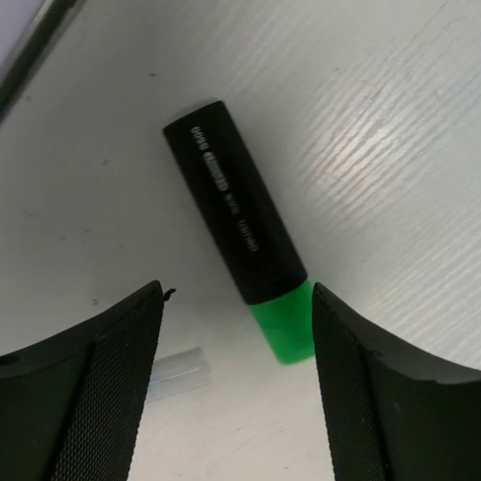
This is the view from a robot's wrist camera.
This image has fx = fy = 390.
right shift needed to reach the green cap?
yes

